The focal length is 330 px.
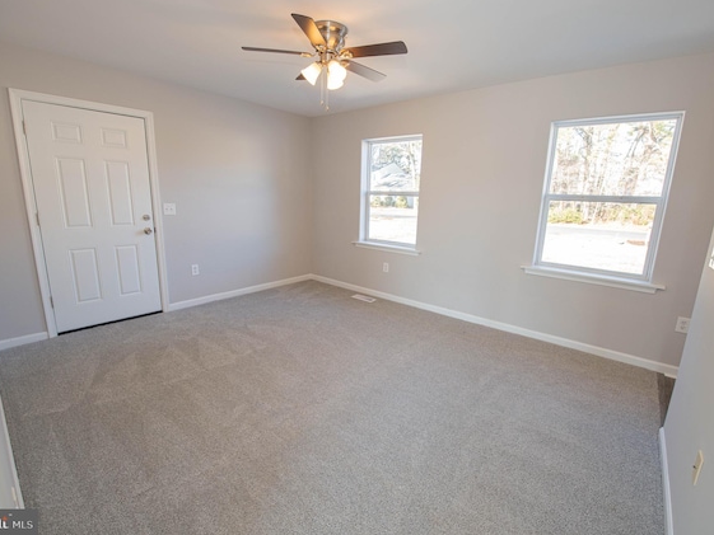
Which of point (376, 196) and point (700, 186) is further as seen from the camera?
point (376, 196)

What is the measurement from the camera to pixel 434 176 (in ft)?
12.1

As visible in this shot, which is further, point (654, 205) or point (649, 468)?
point (654, 205)

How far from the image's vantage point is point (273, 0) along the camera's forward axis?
191cm

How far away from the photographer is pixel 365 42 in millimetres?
2416

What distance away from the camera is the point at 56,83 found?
9.15ft

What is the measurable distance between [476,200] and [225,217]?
9.77ft

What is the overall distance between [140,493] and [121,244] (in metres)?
2.66

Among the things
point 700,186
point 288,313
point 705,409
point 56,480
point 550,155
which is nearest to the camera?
point 705,409

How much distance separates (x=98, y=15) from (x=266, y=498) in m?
3.03

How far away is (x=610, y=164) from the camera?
9.11 ft

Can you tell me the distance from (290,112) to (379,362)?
3593mm

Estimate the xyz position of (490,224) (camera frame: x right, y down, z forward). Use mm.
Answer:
(1378, -448, 3382)

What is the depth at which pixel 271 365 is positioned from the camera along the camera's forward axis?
8.72 feet

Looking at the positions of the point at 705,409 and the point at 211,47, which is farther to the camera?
the point at 211,47

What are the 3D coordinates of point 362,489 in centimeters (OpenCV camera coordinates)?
(2, 105, 156)

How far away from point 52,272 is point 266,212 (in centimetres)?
232

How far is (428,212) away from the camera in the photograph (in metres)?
3.83

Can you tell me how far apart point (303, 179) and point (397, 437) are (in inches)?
155

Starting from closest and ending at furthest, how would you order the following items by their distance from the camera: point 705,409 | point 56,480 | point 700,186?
1. point 705,409
2. point 56,480
3. point 700,186

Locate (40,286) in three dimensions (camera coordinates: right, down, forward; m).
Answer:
(-2.83, 0.17, 2.93)

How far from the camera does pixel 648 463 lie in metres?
1.75

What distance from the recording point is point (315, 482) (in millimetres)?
1592
